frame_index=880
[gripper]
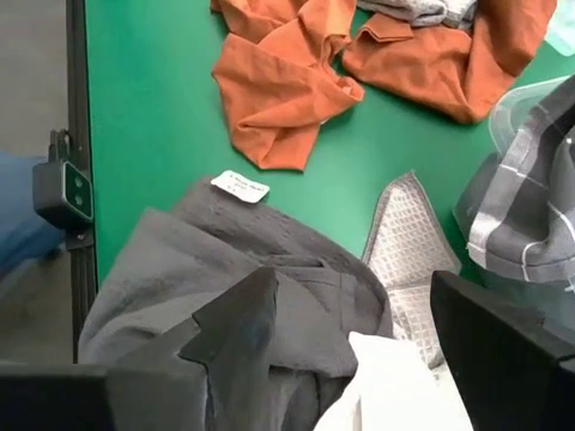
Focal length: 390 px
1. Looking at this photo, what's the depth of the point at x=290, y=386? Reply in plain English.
The estimated depth of the point at x=290, y=386 from the camera is 28.7 centimeters.
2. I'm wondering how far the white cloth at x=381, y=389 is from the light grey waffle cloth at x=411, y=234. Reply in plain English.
The straight-line distance between the light grey waffle cloth at x=411, y=234 and the white cloth at x=381, y=389 is 15.5 centimeters.
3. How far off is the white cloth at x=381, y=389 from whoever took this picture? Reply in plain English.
From where the picture was taken, the white cloth at x=381, y=389 is about 27.3 centimeters away.
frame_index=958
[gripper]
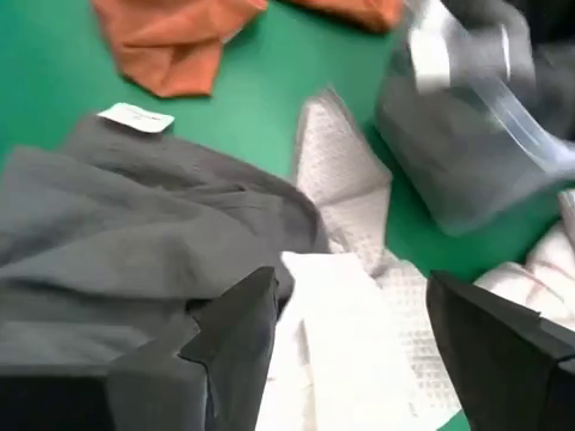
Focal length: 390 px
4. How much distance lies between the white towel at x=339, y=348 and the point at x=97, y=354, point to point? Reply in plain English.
The vector from the white towel at x=339, y=348 to the point at x=97, y=354 has a length of 13.9 centimeters.
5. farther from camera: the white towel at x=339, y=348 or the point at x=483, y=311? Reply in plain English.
Of the white towel at x=339, y=348 and the point at x=483, y=311, the one with the larger depth is the white towel at x=339, y=348.
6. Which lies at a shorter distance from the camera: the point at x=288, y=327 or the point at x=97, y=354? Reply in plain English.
Comparing the point at x=288, y=327 with the point at x=97, y=354, the nearer to the camera is the point at x=97, y=354.
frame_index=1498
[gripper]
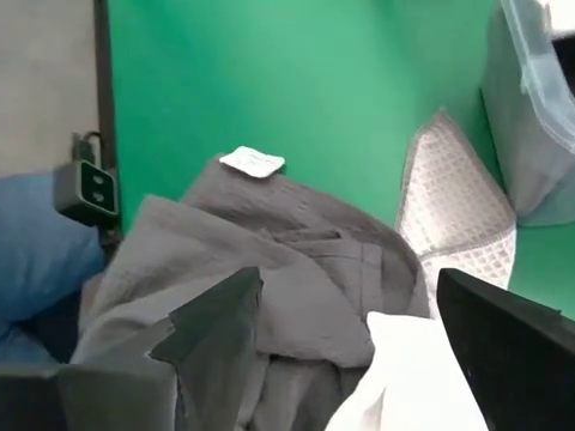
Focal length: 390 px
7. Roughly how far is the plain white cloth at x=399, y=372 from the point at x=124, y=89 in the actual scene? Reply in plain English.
The estimated distance from the point at x=124, y=89 to the plain white cloth at x=399, y=372 is 41.5 centimeters.
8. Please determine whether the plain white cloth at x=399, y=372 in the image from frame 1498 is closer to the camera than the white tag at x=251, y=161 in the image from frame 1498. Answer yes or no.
Yes
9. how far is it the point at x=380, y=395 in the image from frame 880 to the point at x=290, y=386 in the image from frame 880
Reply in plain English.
Going straight from the point at x=380, y=395 in the image from frame 880 to the point at x=290, y=386 in the image from frame 880 covers 6.6 centimeters.
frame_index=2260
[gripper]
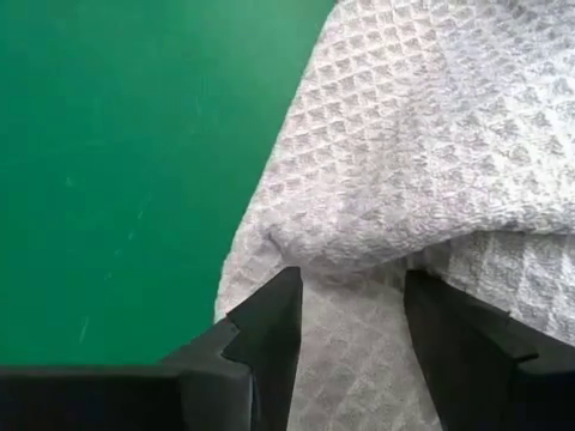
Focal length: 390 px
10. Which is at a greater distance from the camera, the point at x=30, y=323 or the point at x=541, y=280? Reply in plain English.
Of the point at x=30, y=323 and the point at x=541, y=280, the camera is farther from the point at x=30, y=323.
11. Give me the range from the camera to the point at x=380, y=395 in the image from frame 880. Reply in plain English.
The estimated depth of the point at x=380, y=395 in the image from frame 880 from the camera is 27.0 centimeters.
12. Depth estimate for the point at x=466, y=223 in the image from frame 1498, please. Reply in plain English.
Looking through the camera, the point at x=466, y=223 in the image from frame 1498 is about 27.7 centimeters away.
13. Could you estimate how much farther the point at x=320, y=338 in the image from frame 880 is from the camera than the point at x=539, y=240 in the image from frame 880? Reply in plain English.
The point at x=320, y=338 in the image from frame 880 is farther from the camera than the point at x=539, y=240 in the image from frame 880 by 5.4 centimeters.
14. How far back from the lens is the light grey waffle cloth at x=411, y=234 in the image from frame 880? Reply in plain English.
The light grey waffle cloth at x=411, y=234 in the image from frame 880 sits 37.0 centimeters from the camera.
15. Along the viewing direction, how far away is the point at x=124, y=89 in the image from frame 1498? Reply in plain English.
In camera coordinates, the point at x=124, y=89 in the image from frame 1498 has a depth of 45.4 centimeters.
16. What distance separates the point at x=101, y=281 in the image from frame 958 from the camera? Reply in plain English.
The distance between the lens and the point at x=101, y=281 in the image from frame 958 is 22.9 centimeters.
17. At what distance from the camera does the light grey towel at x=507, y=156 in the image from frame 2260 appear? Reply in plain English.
The distance from the camera to the light grey towel at x=507, y=156 in the image from frame 2260 comes out to 9.2 centimeters.
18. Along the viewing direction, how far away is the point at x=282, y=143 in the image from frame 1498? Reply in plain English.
Looking through the camera, the point at x=282, y=143 in the image from frame 1498 is about 36.6 centimeters away.
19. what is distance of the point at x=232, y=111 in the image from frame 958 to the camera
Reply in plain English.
From where the picture was taken, the point at x=232, y=111 in the image from frame 958 is about 36.4 centimeters away.
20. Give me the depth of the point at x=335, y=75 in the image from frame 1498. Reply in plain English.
Along the camera's viewing axis, the point at x=335, y=75 in the image from frame 1498 is 37.7 centimeters out.
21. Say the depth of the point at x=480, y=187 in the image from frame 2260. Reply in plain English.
In camera coordinates, the point at x=480, y=187 in the image from frame 2260 has a depth of 9.0 centimeters.
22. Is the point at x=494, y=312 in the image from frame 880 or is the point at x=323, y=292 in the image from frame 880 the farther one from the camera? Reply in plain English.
Between the point at x=494, y=312 in the image from frame 880 and the point at x=323, y=292 in the image from frame 880, the one lying at greater depth is the point at x=323, y=292 in the image from frame 880.
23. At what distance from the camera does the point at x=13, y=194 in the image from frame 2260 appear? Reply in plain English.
Along the camera's viewing axis, the point at x=13, y=194 in the image from frame 2260 is 19.2 centimeters out.
